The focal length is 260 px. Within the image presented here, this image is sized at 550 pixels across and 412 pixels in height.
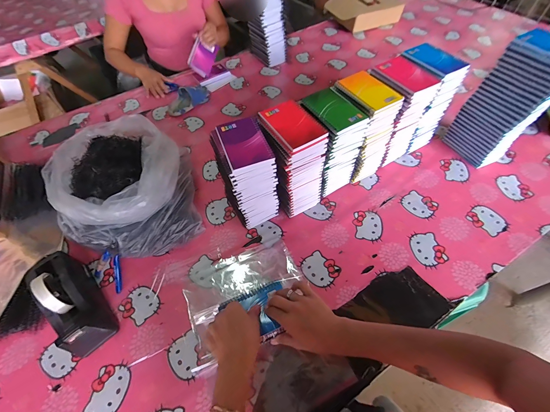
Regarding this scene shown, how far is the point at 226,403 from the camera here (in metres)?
0.339

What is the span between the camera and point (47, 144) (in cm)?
93.3

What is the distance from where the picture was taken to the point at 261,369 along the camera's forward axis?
491mm

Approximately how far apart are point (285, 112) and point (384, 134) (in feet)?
0.865

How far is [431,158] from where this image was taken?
2.527 ft

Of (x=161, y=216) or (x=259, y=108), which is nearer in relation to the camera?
(x=161, y=216)

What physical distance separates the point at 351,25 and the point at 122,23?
100.3 cm

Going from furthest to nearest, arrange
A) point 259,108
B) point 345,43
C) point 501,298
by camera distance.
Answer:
point 501,298, point 345,43, point 259,108

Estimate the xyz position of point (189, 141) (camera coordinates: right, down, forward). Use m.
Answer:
(-0.288, -0.218, 0.864)

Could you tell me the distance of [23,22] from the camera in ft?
5.323

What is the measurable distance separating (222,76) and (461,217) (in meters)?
0.987

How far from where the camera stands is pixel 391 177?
2.398ft

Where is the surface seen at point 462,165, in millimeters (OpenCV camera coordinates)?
(552, -119, 750)

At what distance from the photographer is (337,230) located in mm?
642

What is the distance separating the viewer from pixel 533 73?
0.565 metres

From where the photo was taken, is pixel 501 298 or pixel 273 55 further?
pixel 501 298

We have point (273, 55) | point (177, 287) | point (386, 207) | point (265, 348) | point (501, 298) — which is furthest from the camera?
point (501, 298)

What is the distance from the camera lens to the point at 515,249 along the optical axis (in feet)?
1.986

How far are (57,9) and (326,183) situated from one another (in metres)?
2.287

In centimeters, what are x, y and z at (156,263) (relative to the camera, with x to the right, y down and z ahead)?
(-29.2, 14.2, 62.6)

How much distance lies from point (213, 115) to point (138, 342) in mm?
749

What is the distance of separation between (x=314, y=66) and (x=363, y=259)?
87.6 centimetres
